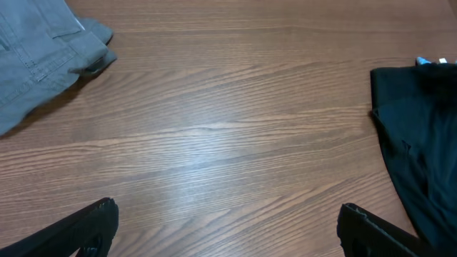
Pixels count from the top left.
The gripper-frame vertical offset from the gripper line to the grey garment @ (x=54, y=50) comes out to 3 centimeters up.
The left/right displacement of the grey garment @ (x=54, y=50) relative to the tool tip is 25 centimeters to the left.
Only counting the approach direction, the grey garment @ (x=54, y=50) is forward of the fingertip plane by 28 centimeters.
